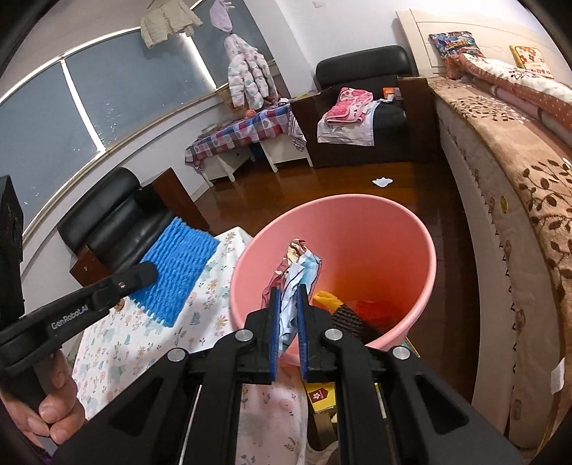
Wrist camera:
**Question:** which one is more distant pixel <393, 176> or pixel <374, 355>
**Answer:** pixel <393, 176>

**Question:** Do you see a pink bin anywhere?
**Answer:** Yep.

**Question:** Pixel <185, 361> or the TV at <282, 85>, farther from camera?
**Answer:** No TV visible.

